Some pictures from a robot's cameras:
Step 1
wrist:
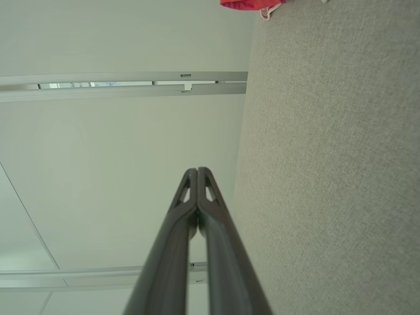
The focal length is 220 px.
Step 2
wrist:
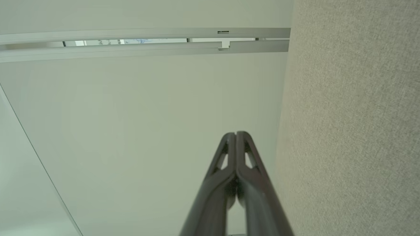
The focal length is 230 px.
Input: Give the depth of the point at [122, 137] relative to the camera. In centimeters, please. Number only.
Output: 89.7
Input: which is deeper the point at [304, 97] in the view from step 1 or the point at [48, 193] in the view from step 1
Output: point at [48, 193] in the view from step 1
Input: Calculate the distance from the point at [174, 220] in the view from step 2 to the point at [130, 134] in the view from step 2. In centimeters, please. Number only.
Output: 50.1
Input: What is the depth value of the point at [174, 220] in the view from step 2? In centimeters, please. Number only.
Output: 112.3
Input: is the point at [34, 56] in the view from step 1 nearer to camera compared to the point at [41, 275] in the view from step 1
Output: yes
